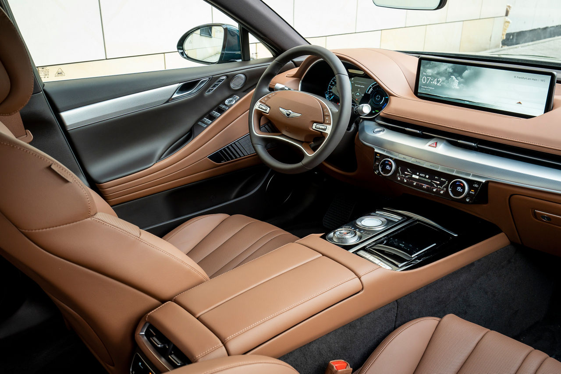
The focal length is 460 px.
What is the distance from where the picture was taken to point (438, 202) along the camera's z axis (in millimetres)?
1703

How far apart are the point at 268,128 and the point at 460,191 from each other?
98cm

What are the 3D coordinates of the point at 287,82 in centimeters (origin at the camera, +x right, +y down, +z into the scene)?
(3, -47, 205)

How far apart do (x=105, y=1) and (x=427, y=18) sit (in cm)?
555

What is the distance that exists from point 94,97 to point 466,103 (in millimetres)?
1487

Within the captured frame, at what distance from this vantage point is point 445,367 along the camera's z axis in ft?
3.74

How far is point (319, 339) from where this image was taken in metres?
1.15

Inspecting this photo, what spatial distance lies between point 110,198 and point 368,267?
48.7 inches

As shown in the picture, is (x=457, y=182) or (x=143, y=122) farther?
(x=143, y=122)

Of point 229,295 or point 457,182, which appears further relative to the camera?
point 457,182

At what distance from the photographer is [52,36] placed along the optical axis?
13.8 ft

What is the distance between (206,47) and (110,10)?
2768mm

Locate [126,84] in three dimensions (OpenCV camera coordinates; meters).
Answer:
(-0.68, -0.45, 2.02)

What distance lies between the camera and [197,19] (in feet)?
16.7

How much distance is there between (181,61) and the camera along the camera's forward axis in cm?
541

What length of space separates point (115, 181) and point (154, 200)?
0.20m

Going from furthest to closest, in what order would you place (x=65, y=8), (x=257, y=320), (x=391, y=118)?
(x=65, y=8)
(x=391, y=118)
(x=257, y=320)

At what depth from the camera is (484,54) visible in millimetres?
1979

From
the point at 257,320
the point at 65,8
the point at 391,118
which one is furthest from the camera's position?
the point at 65,8

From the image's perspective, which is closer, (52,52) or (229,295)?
(229,295)

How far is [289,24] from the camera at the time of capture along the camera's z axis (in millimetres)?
2164

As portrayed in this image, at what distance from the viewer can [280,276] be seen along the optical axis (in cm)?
118

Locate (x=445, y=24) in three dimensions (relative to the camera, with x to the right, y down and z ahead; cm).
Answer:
(295, -290, 816)
